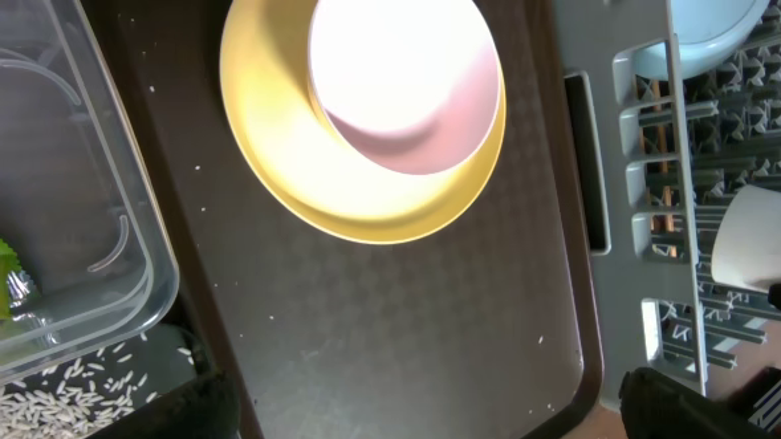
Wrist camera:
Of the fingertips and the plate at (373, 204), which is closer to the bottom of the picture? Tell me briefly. The fingertips are nearer the bottom of the picture than the plate at (373, 204).
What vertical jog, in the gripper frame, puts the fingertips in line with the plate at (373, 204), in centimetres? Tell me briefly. Go 3.2 cm down.
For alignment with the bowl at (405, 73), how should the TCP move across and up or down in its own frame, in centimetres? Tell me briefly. Move the gripper 1.5 cm left and 4.5 cm up.
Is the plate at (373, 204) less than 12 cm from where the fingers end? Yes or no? No
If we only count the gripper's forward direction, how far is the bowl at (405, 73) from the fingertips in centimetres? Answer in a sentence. For the fingertips to be even with the bowl at (405, 73), the arm must advance 23.5 cm.
